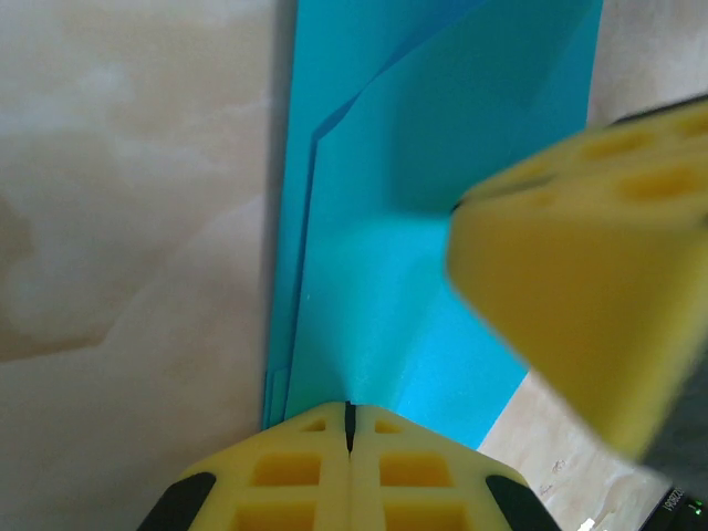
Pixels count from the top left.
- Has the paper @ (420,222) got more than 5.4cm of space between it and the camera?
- yes
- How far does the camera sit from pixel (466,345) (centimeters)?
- 11.5cm
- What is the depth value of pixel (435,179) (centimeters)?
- 9.4cm
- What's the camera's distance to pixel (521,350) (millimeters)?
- 67mm
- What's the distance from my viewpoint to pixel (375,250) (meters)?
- 0.089m
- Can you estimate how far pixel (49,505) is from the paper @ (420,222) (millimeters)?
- 81mm
